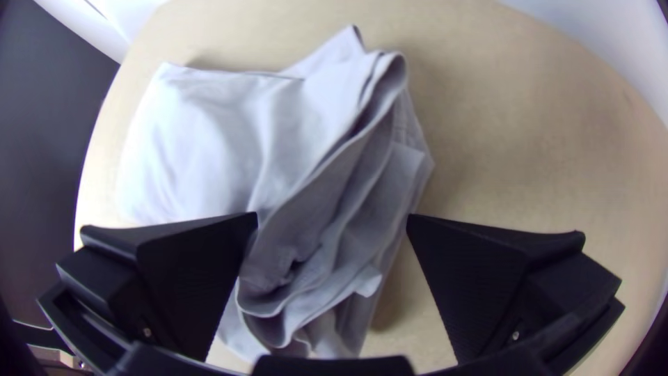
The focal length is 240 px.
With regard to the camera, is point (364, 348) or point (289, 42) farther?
point (289, 42)

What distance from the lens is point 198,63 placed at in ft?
0.81

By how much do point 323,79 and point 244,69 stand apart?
5.04 inches

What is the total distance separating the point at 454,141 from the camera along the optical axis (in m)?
0.17

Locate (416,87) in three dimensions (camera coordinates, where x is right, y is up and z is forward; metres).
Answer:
(0.068, 0.058, 0.181)

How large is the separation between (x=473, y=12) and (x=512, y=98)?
10.7 centimetres

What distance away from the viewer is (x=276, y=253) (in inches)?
3.80

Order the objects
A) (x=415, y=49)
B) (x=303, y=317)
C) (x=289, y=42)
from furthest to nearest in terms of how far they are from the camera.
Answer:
(x=289, y=42) > (x=415, y=49) > (x=303, y=317)

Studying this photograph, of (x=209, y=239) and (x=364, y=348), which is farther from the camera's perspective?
(x=364, y=348)

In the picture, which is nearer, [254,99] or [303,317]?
[303,317]

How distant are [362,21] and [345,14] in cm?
2.1

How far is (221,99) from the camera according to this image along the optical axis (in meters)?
0.15

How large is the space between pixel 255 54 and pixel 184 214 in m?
0.17

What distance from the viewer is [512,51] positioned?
169mm

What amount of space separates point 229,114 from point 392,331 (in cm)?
19.1

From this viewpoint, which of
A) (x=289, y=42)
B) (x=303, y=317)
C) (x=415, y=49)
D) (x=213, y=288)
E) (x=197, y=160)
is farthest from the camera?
(x=289, y=42)

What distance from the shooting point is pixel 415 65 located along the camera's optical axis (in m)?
0.19

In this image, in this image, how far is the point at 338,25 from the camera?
21.4cm

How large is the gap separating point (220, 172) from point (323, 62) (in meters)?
0.10

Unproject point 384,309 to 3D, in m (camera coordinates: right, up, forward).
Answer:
(0.037, -0.109, 0.145)

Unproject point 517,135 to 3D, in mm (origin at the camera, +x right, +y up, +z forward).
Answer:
(151, 19, 153)

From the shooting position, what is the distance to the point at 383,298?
0.15 meters

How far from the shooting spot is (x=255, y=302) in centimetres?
9.1
